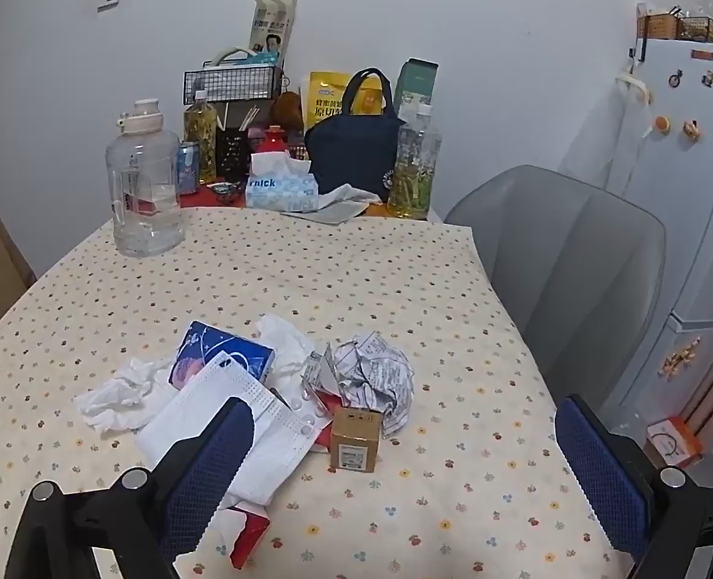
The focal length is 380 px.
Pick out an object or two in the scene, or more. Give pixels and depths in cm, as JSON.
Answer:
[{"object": "white face mask", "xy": [271, 455], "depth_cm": 22.7}, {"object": "blue packet", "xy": [208, 342], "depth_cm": 26.5}, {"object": "small brown box", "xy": [357, 439], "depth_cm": 23.0}, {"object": "flowered counter", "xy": [403, 282], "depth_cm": 51.0}, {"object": "crumpled tissue", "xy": [114, 399], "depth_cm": 25.0}]

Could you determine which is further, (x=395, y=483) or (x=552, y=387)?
(x=552, y=387)

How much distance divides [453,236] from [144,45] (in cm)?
109.3

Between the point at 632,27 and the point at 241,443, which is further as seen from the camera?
the point at 632,27

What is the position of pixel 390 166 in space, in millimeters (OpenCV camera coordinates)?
(68, -260, 768)

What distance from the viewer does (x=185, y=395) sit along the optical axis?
236 millimetres

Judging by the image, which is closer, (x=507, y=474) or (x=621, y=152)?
(x=507, y=474)

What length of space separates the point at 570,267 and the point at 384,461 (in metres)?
0.560

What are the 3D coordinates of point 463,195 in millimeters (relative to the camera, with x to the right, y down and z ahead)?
(340, -305, 1159)

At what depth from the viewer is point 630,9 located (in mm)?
783

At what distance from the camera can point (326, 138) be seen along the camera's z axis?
2.475ft

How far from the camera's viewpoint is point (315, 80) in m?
0.839

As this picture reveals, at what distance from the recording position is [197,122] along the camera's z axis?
78.0 cm

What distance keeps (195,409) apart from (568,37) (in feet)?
4.441

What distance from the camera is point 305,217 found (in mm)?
687

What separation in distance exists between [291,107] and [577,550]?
42.86 inches

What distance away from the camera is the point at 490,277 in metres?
0.757

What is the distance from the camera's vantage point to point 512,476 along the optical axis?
25.1cm
